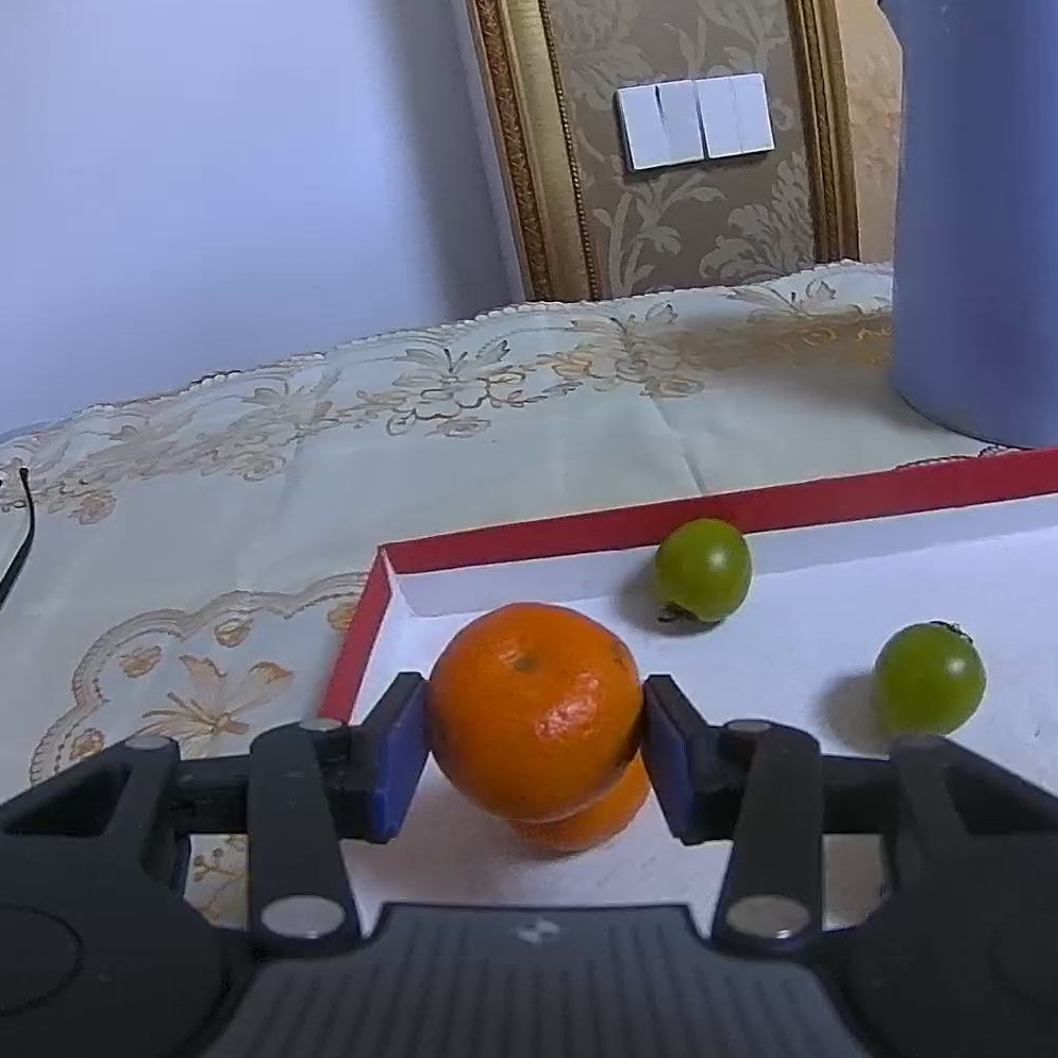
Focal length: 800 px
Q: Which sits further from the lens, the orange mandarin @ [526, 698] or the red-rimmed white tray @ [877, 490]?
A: The red-rimmed white tray is further away.
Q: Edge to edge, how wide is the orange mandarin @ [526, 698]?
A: About 1.4 inches.
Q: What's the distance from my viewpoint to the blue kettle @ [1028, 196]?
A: The blue kettle @ [1028, 196] sits about 10.9 inches away.
